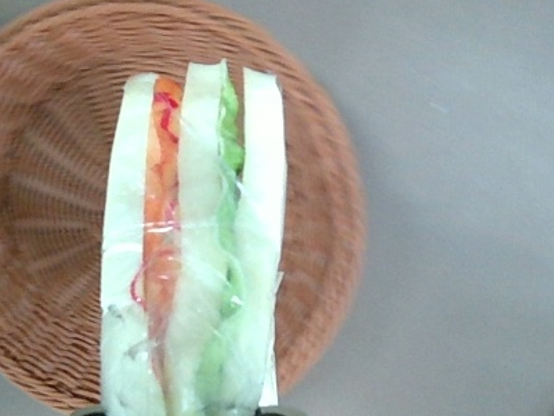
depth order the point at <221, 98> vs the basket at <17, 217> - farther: The basket at <17, 217>
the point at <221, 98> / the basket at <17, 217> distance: 0.308 m
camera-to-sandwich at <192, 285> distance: 0.117 m
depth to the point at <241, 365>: 0.114 m
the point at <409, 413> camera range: 0.413 m
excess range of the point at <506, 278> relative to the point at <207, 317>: 0.273 m
